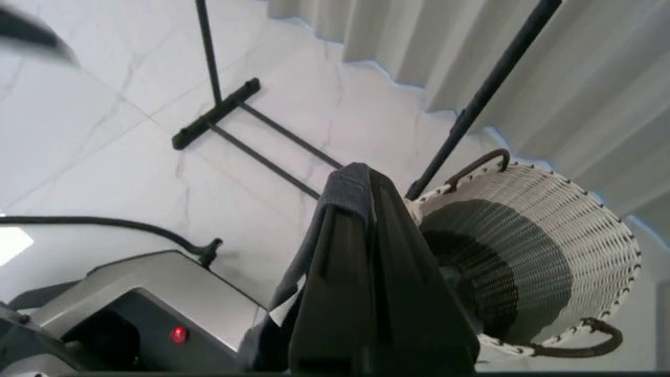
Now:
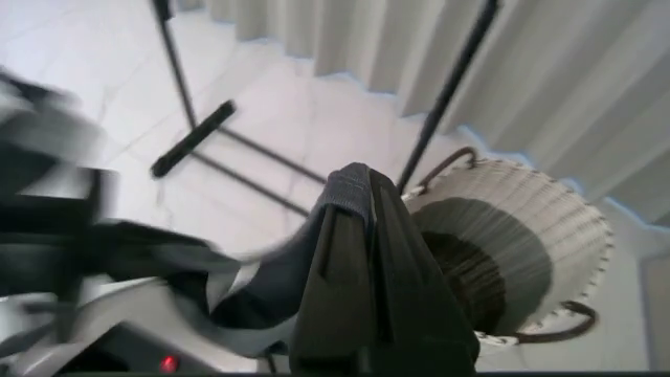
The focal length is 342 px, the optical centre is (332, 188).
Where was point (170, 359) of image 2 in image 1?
[179, 330]
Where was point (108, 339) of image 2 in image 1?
[121, 304]
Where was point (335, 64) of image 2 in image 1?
[365, 52]
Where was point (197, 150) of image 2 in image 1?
[219, 125]
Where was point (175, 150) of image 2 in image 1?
[197, 123]
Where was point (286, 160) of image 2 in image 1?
[307, 144]
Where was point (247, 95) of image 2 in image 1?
[274, 74]
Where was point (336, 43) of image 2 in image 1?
[369, 29]
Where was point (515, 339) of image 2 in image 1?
[531, 350]
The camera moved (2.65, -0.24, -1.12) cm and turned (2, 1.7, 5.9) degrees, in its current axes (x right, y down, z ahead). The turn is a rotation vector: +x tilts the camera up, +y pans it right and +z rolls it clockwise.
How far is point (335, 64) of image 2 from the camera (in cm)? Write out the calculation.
Same point in image 1: (365, 52)
Lens distortion: small
With the camera's turn undone = (365, 52) rotated by (-2, -1.7, -5.9) degrees = (341, 64)
Parallax in x = 341 − 335 = 6 px, too small to triangulate
Estimated depth ≈ 145.7 cm
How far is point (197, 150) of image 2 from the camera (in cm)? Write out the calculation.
Same point in image 1: (219, 125)
Lens distortion: small
With the camera's turn undone = (219, 125) rotated by (-2, -1.7, -5.9) degrees = (203, 149)
Parallax in x = 203 − 197 = 6 px, too small to triangulate
Estimated depth ≈ 118.3 cm
